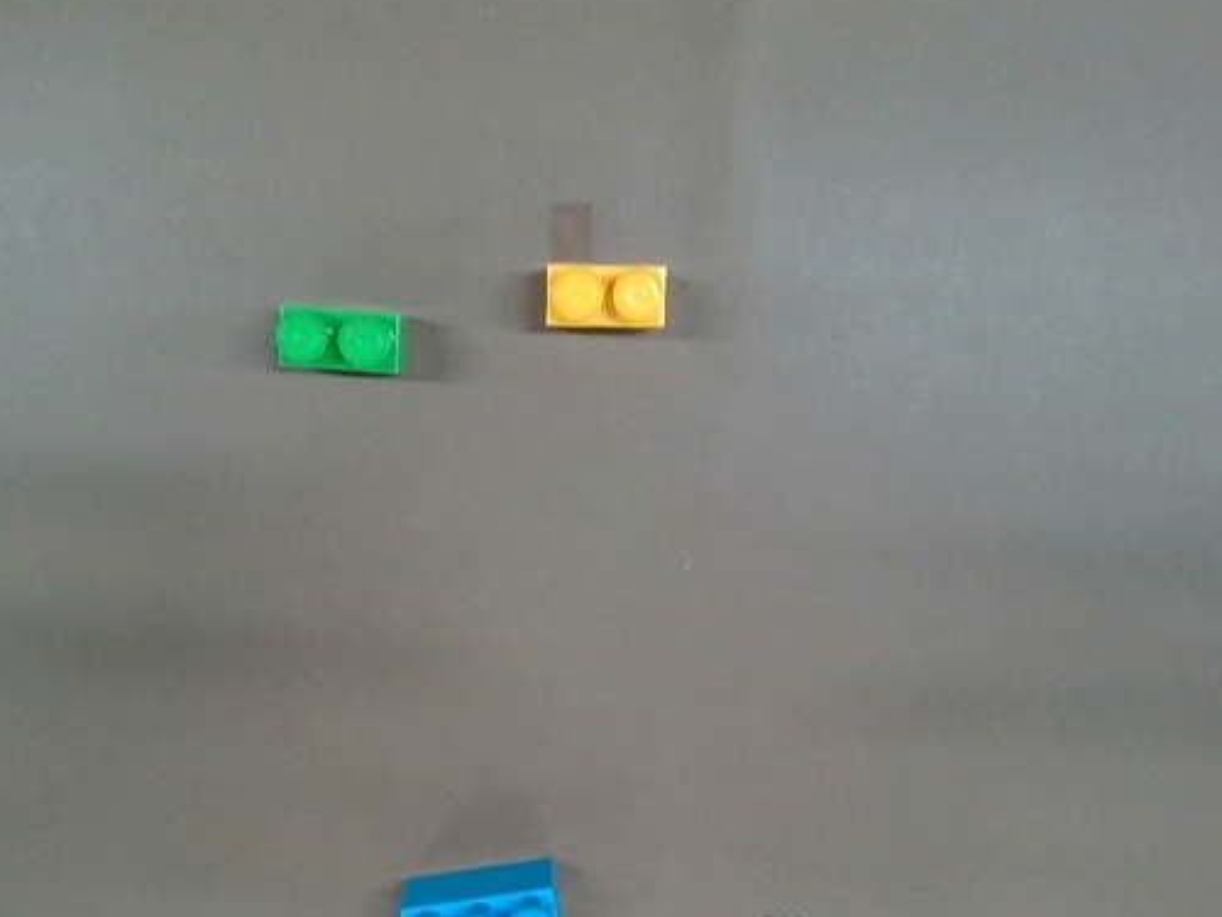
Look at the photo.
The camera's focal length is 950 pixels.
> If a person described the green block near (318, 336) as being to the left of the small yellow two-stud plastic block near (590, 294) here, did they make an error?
no
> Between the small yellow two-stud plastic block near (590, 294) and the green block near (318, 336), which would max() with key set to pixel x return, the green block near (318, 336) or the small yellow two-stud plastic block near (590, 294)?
the small yellow two-stud plastic block
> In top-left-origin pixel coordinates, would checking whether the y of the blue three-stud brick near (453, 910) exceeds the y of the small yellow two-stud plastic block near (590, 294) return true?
yes
